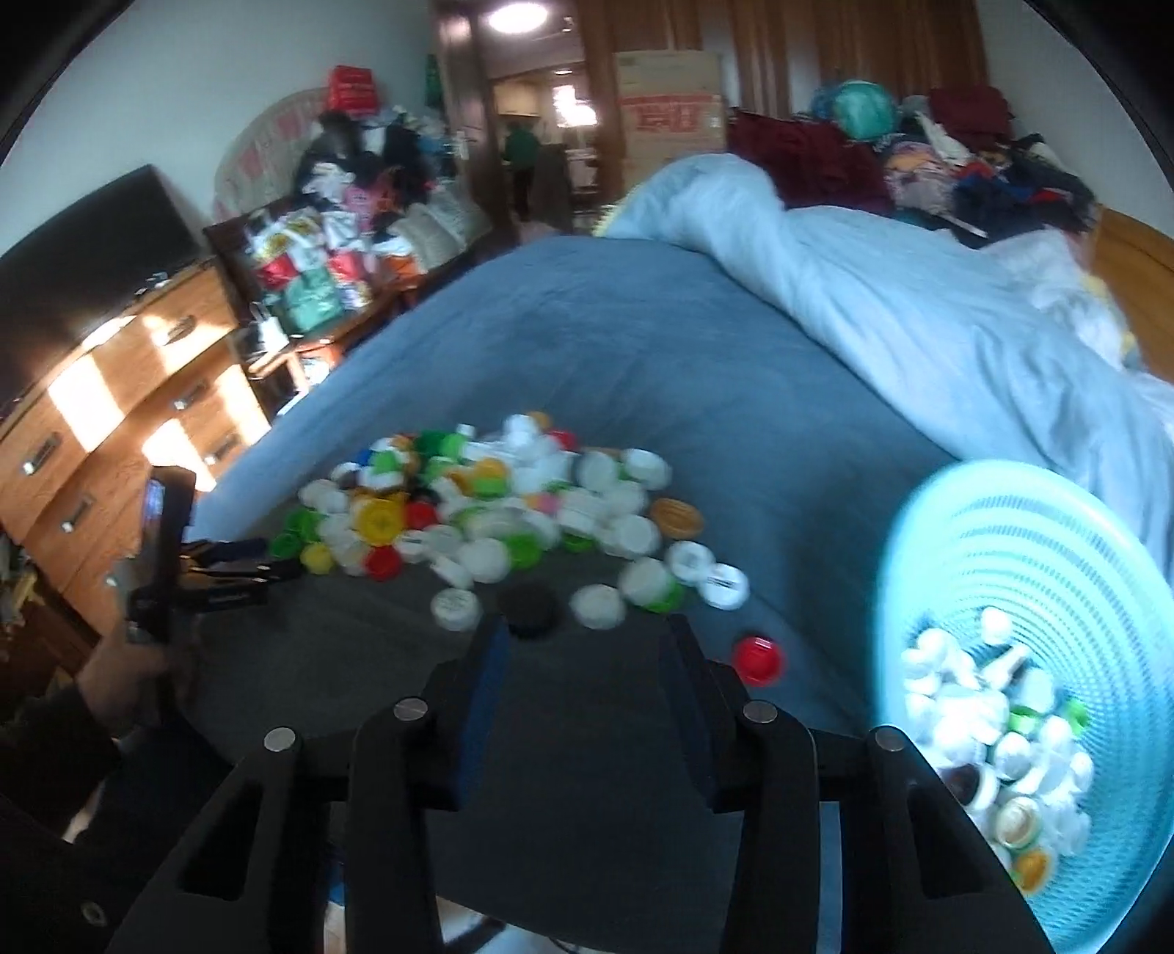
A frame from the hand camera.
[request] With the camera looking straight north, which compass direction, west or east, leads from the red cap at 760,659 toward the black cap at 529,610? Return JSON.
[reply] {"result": "west"}
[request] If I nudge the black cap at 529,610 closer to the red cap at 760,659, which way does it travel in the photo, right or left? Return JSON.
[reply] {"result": "right"}
